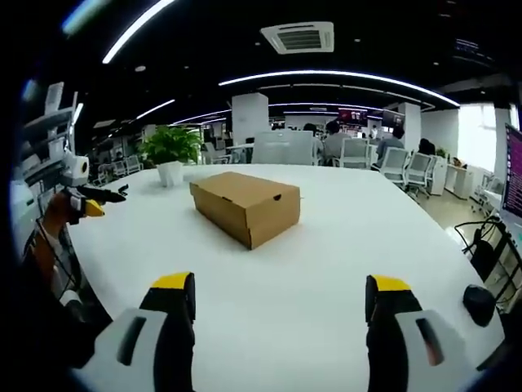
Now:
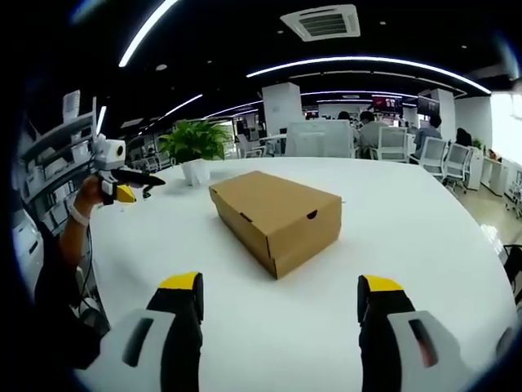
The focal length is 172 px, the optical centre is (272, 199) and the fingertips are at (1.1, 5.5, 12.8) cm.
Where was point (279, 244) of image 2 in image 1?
[253, 217]
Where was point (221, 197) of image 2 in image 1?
[202, 188]
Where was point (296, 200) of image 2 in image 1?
[265, 189]
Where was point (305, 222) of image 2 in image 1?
[272, 202]
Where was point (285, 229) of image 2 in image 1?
[257, 205]
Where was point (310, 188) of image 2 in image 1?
[275, 182]
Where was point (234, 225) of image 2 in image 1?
[213, 210]
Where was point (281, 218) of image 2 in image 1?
[254, 199]
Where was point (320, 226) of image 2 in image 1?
[283, 209]
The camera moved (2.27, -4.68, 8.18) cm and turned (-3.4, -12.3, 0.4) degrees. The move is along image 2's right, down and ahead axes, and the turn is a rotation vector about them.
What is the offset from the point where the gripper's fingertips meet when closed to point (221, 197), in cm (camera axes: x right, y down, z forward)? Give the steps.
Match in image 1: (202, 188)
Lens distortion: too large to triangulate
Estimated depth ≈ 35.3 cm
Right of the camera ≈ -10.9 cm
Down from the camera ≈ -0.5 cm
From the fingertips = (right, down, depth) - fingertips = (-10.9, -0.5, 35.3) - (1.1, 5.5, 12.8) = (-12.0, -6.0, 22.5) cm
Is that point where the fingertips would close? no
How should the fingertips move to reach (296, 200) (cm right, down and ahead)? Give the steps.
Match in image 1: (265, 189)
Lens distortion: small
Corrected for the turn = (265, 189) rotated by (3.4, 12.3, -0.4) degrees = (302, 178)
Shift in y = 178 - 200 = -22 px
Pixels from centre = 178 - 199 = -21 px
Depth = (focal length × move down - pixels from centre × move ahead) / shift = (172 × (-4.68) - (-21) × 8.18) / (-22) = (-804.96 - (-171.78)) / (-22) = -633.18 / (-22) = 28.8 cm
Right of the camera = (x - centre x) × depth / focal length = (296 - 272) × 28.8 / 172 = 4.0 cm
Down from the camera = (y - centre y) × depth / focal length = (200 - 199) × 28.8 / 172 = 0.2 cm
From the fingertips = (right, down, depth) - fingertips = (4.0, 0.2, 28.8) - (1.1, 5.5, 12.8) = (2.9, -5.3, 16.0) cm
Is that point where the fingertips would close? no
